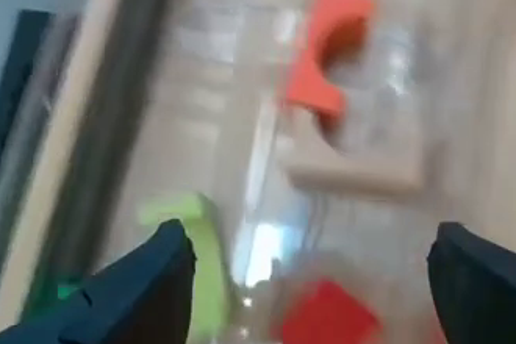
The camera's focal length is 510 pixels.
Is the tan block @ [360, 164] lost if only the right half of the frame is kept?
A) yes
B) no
B
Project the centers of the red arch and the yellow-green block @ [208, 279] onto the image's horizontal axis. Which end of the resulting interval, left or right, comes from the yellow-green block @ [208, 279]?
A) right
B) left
B
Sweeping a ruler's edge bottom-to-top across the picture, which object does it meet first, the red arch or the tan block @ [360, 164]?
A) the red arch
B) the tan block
B
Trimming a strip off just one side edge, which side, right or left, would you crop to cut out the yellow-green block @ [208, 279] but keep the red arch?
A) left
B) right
A
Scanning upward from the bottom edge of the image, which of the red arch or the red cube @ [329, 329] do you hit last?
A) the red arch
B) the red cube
A
